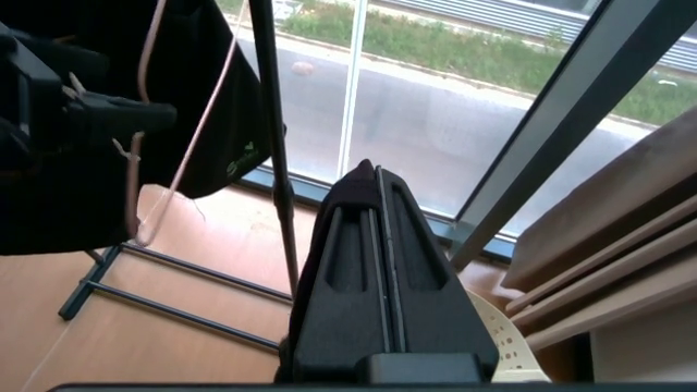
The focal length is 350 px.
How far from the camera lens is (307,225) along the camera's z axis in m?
1.404

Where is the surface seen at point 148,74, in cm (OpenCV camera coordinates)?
(-27.6, -17.1, 48.8)

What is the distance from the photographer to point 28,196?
0.523 meters

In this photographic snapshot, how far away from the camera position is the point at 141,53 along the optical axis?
466 millimetres

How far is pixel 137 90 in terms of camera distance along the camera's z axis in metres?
0.493

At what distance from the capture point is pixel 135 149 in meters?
0.552

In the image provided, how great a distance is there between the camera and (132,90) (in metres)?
0.491

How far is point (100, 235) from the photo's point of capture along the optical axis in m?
0.649

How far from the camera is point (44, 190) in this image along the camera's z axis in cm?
52.6

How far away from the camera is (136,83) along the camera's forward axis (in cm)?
48.7
